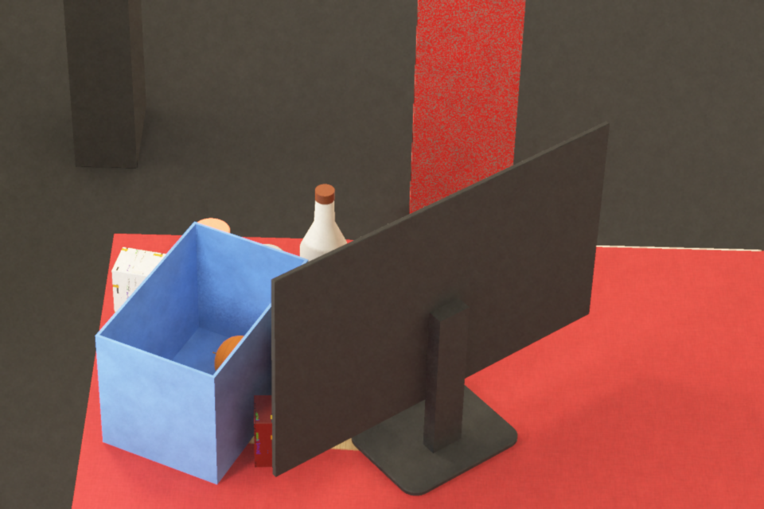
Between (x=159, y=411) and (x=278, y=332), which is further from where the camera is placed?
(x=159, y=411)

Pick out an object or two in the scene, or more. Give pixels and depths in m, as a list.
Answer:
- monitor (434, 318): 3.483 m

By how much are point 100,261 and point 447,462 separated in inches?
73.95

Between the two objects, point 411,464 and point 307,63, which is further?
point 307,63

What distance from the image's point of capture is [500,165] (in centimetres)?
534.1

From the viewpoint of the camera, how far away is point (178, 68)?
5.905 m

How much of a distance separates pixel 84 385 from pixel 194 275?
4.298 ft

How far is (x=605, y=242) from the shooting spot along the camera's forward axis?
5.429 meters

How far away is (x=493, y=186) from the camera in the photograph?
342.3 centimetres

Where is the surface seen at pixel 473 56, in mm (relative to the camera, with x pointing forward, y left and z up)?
(5151, -197, 427)

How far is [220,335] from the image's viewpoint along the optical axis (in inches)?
151.62

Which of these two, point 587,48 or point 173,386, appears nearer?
point 173,386

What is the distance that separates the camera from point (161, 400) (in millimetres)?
3541

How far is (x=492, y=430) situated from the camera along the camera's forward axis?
368.8 cm

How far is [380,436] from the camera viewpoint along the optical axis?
12.049 feet

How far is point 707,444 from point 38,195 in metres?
2.276

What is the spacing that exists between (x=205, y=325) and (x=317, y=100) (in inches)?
79.82

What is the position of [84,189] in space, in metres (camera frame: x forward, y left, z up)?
(5.531, 0.690, 0.151)
